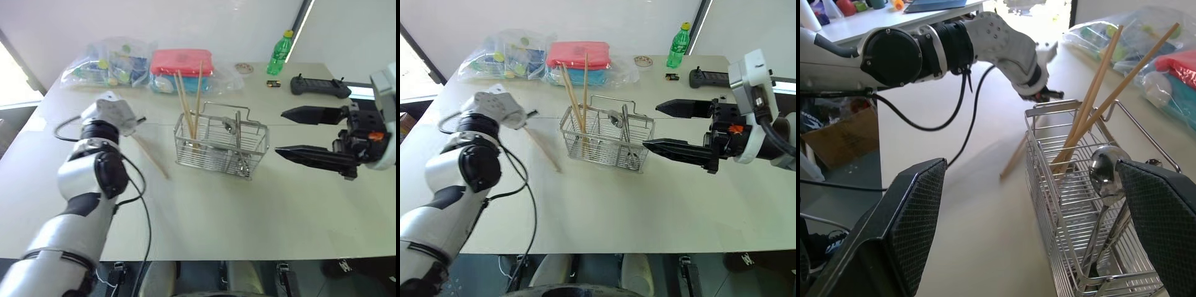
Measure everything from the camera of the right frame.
Tell me the distance from the viewpoint to the surface at (1161,129). In inches, please. Format: JSON Answer: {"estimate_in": 18.0}
Depth reading at the surface at (1169,176), in inches? Format: JSON Answer: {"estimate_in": 2.9}
The surface at (939,63) to the surface at (1080,203), how far, in inches? Format: JSON Answer: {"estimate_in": 10.7}
Which is the far one, the surface at (1080,35) or the surface at (1080,203)? Format: JSON Answer: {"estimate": "surface at (1080,35)"}
how far away is the surface at (939,63) from the camera in this shot
In inches, please. Format: JSON Answer: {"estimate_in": 11.9}
Distance of the surface at (902,242) from the lens, in inches? Format: JSON Answer: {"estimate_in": 2.4}
Camera-to-surface at (1176,40) range, in inches? Format: JSON Answer: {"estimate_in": 23.1}
how far away is the surface at (1176,40) from the surface at (902,242)
In inches, please. Format: JSON Answer: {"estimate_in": 29.8}
